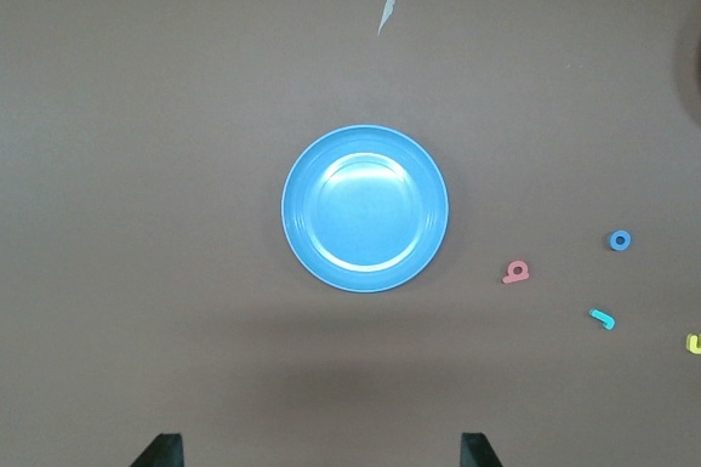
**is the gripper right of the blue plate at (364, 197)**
No

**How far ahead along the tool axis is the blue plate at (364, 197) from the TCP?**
42.1 cm

